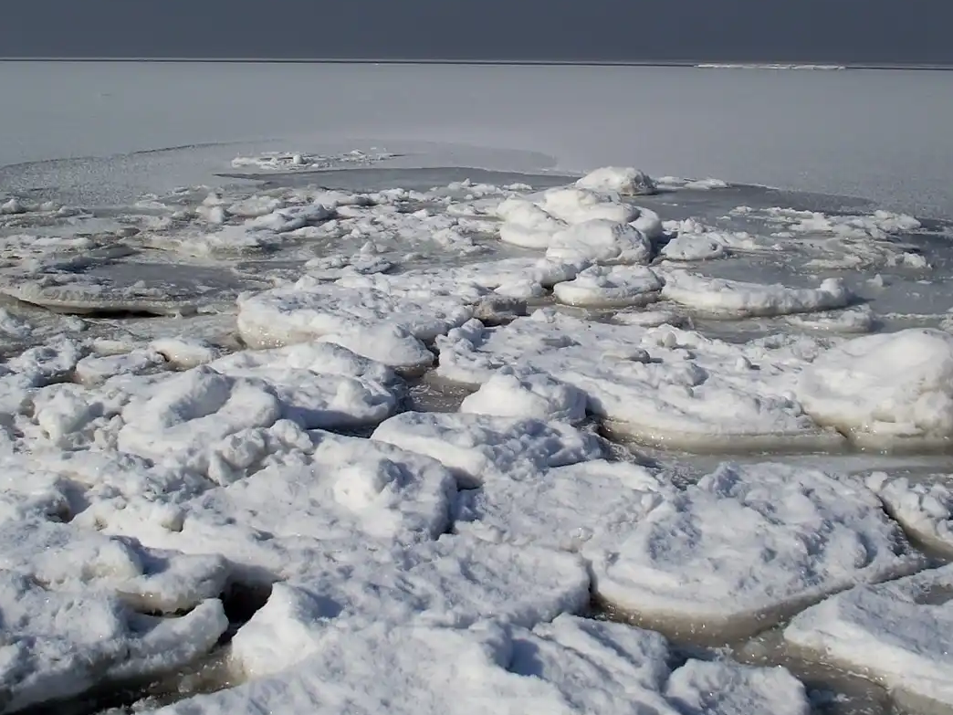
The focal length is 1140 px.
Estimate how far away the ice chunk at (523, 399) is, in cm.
354.7
